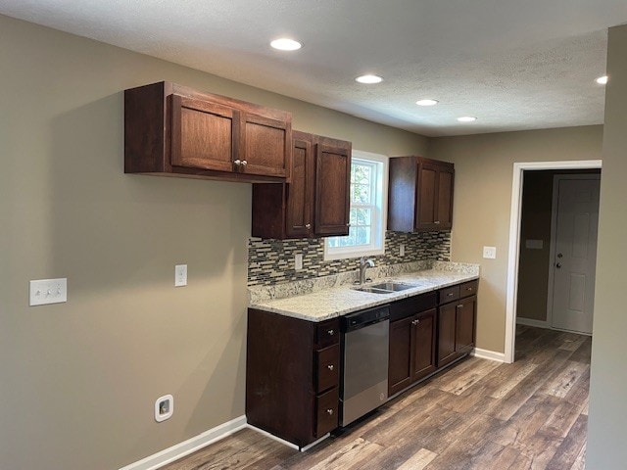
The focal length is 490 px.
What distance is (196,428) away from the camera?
306cm

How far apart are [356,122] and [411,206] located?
96 cm

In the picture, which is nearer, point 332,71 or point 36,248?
point 36,248

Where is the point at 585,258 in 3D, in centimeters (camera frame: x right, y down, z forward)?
(344, 30, 615)

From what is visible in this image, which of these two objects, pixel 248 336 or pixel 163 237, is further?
pixel 248 336

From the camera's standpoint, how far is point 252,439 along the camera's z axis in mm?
3207

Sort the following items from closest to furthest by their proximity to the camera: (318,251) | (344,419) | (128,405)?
(128,405)
(344,419)
(318,251)

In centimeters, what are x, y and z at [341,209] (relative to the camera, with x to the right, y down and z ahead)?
(21, -20, 366)

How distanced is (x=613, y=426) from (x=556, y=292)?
15.1 feet

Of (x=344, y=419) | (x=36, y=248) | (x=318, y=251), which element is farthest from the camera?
(x=318, y=251)

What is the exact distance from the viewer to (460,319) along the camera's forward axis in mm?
4793

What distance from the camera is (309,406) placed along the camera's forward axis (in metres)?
3.02

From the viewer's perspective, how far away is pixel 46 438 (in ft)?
7.76

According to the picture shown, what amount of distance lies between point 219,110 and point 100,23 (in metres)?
0.67

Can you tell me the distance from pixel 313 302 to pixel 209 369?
836mm

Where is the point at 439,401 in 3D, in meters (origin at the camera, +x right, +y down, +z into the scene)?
(1.02, 1.35, 3.91)

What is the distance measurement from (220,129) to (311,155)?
3.01ft

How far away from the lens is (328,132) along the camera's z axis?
3.95 metres

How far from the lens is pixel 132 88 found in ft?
8.45

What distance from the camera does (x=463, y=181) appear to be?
5.20 meters

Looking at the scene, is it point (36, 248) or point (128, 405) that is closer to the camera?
point (36, 248)

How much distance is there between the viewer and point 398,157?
4.73 metres

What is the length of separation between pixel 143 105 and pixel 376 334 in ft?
7.10
